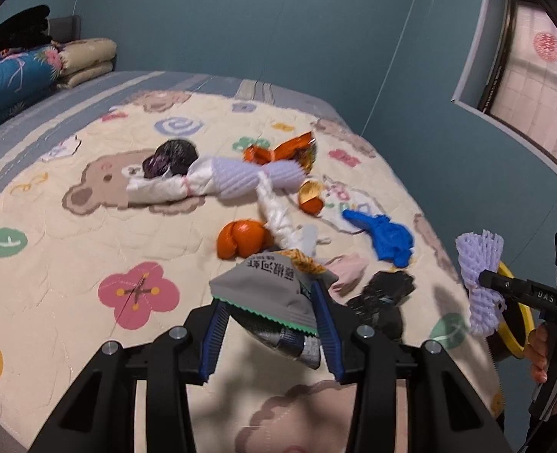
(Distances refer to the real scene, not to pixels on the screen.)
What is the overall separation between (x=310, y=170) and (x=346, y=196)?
0.267ft

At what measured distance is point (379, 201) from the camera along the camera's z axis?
0.435 metres

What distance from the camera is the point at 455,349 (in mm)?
211

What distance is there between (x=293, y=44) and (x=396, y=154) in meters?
1.011

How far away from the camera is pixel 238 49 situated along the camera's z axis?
4.192 feet

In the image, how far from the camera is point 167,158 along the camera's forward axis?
0.991ft

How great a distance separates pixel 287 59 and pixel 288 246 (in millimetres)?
1609

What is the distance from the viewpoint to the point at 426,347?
0.210 ft

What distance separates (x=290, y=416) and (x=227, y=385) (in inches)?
2.24

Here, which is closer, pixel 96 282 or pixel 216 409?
pixel 216 409

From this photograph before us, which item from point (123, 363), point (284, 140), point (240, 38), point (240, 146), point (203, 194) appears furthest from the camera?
point (240, 38)

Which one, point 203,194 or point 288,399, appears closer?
point 288,399

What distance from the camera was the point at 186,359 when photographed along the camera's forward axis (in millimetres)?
66

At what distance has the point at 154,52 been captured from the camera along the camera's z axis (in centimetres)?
121.8

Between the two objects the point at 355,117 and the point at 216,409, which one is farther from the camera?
the point at 355,117

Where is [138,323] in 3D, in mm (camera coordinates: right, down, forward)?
(-122, 85, 166)

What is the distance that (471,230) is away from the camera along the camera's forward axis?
0.640 m

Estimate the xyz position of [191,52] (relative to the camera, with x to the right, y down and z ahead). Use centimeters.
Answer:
(-61.0, -125.8, 126.2)

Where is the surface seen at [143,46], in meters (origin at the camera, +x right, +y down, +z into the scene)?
(-1.006, -1.378, 1.160)

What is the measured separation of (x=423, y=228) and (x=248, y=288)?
0.441 meters

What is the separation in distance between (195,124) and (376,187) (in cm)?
43.7

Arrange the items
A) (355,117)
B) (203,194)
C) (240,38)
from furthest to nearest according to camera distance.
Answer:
(355,117) → (240,38) → (203,194)

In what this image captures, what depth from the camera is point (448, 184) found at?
786mm
